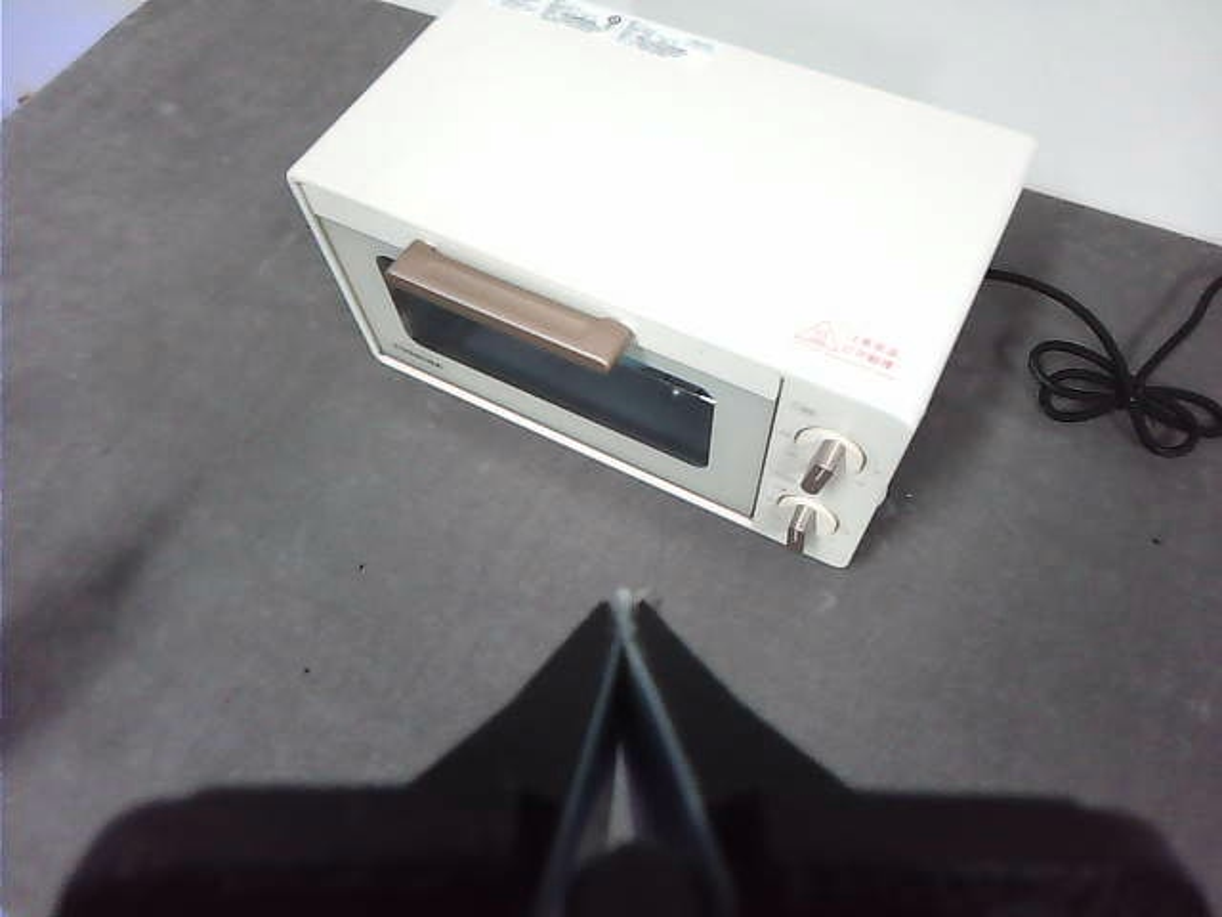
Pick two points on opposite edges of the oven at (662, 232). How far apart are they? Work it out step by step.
Physical size ≈ 35.4 cm
Opposite edges: (360, 95), (945, 360)
Size in the image = √((945 − 360)² + (360 − 95)²) = 642 px
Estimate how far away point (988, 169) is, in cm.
45.7
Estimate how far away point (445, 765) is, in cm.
8.2
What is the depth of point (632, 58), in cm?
50.8
